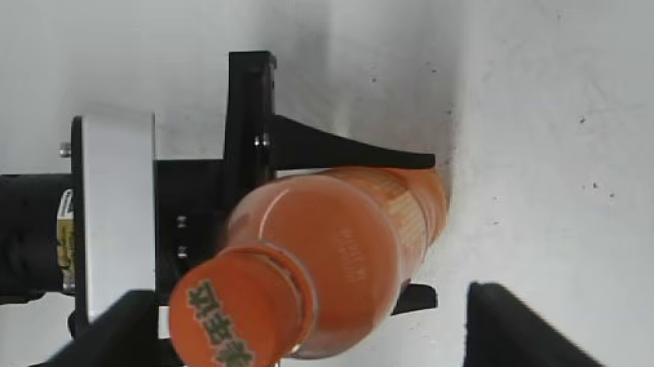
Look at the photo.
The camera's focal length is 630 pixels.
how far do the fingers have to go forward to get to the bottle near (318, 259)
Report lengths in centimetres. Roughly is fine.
5 centimetres.

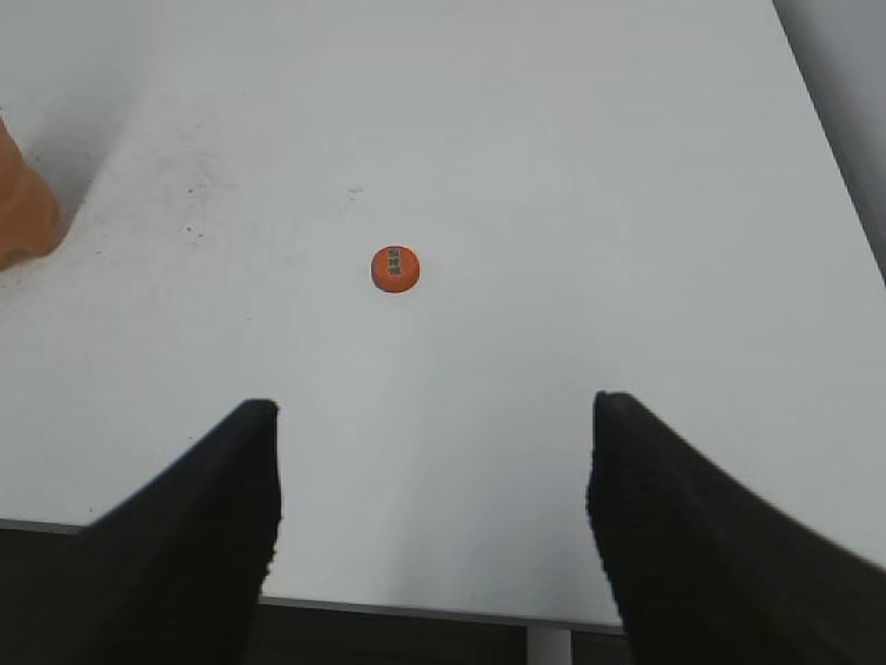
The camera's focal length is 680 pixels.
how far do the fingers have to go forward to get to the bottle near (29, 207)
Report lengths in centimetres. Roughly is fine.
29 centimetres.

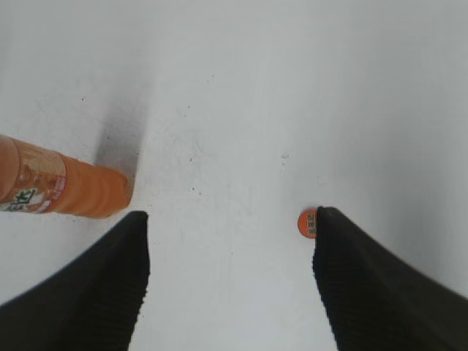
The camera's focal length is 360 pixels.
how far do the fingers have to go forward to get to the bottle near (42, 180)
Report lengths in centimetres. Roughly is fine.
17 centimetres.

